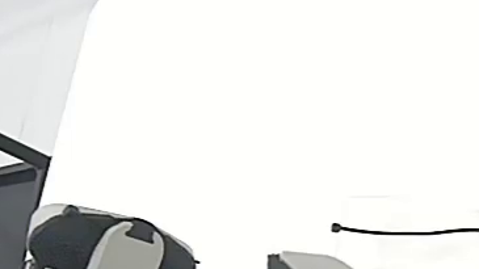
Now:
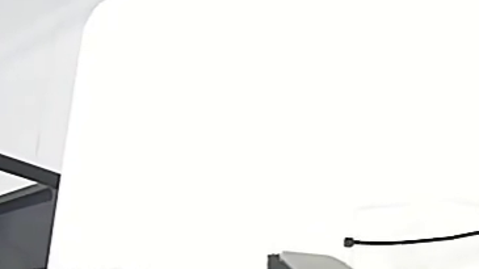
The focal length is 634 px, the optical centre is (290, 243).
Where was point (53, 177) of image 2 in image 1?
[40, 158]
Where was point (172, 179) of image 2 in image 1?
[166, 161]
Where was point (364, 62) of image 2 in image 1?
[364, 67]
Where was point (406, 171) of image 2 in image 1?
[395, 170]
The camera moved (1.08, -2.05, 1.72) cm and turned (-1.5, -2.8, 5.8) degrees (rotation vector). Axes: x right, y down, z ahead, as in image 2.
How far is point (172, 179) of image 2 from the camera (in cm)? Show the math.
Same point in image 1: (166, 161)
Lens distortion: small
With the camera's turn undone = (166, 161) rotated by (1.5, 2.8, -5.8) degrees = (189, 156)
Disparity in y = 156 - 179 = -23 px
Pixels from centre = 156 - 243 = -87 px
Depth = (focal length × move down - pixels from centre × move ahead) / disparity = (634 × (-2.05) - (-87) × 1.72) / (-23) = (-1299.7 - (-149.64)) / (-23) = -1150.06 / (-23) = 50.0 cm
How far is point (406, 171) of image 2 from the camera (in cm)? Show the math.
Same point in image 1: (395, 170)
Lens distortion: small
With the camera's turn undone = (395, 170) rotated by (1.5, 2.8, -5.8) degrees = (419, 140)
Disparity in y = 140 - 171 = -31 px
Pixels from centre = 140 - 243 = -103 px
Depth = (focal length × move down - pixels from centre × move ahead) / disparity = (634 × (-2.05) - (-103) × 1.72) / (-31) = (-1299.7 - (-177.16)) / (-31) = -1122.54 / (-31) = 36.2 cm
